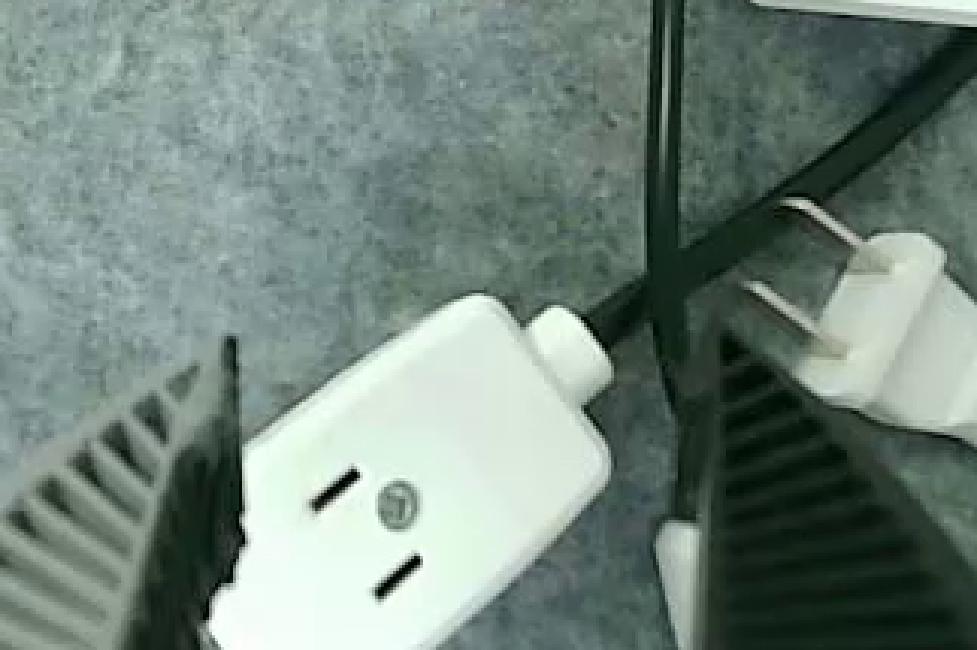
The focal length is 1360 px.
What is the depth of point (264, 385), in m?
0.175
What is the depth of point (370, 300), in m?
0.176
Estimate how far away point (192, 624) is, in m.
0.103
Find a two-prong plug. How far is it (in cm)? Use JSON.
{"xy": [902, 346], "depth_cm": 16.7}
